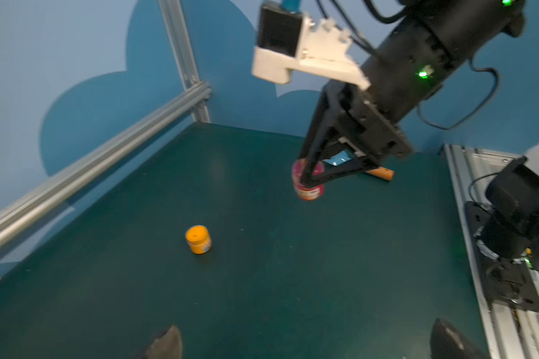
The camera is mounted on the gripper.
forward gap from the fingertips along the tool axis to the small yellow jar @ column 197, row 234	26.4 cm
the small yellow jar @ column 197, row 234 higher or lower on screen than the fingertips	Higher
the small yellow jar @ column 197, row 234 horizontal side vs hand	Left
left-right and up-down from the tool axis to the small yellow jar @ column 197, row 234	Left: 17.0 cm, down: 16.0 cm
